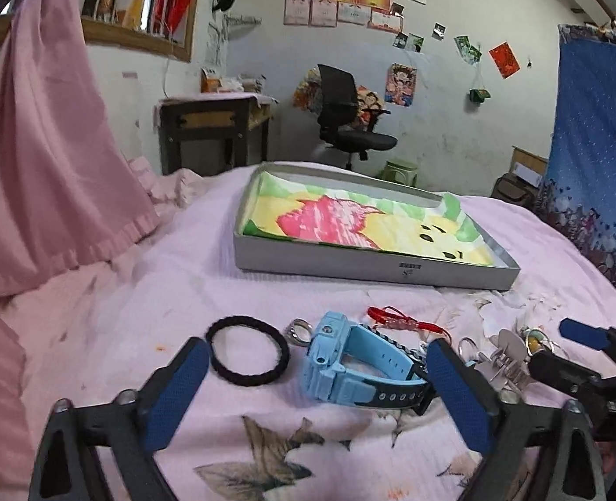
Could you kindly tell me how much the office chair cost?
I'm sorry, but the photo doesn't show what the chair cost.

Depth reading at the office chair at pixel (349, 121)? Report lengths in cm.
191.9 cm

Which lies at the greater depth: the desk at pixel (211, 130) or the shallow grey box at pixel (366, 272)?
The desk

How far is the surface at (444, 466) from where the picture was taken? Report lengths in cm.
9.1 cm

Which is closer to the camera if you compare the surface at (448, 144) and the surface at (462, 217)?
The surface at (462, 217)

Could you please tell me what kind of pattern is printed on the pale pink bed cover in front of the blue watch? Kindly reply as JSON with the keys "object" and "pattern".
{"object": "bed cover", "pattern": "leaves"}

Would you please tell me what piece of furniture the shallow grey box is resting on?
On the bed.

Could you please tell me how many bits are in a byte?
Eight bits.

